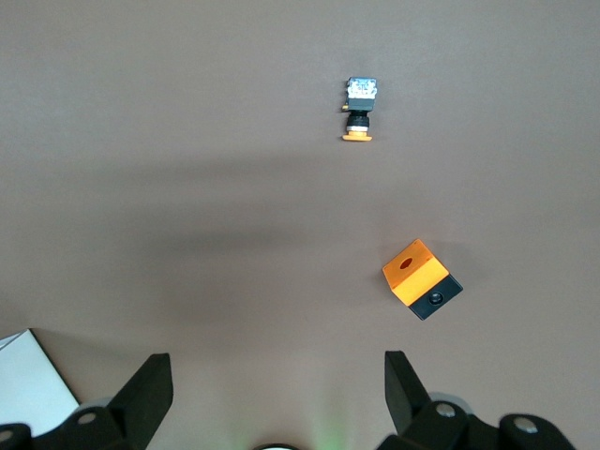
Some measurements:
Input: Looking at this photo, what's the depth of the point at [530, 392] in m? Format: JSON
Output: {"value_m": 0.612}
Input: I need to know: is the yellow-capped look-alike at [357, 113] nearer the camera than the point at [237, 408] is? Format: JSON
Output: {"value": true}
Input: Q: distance between the yellow-capped look-alike at [357, 113] and the point at [229, 151] in m? Format: JSON
Output: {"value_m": 0.182}
Input: Say how much deeper the point at [367, 379] sits than the point at [547, 145]. In m, please. Format: JSON
Output: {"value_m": 0.123}
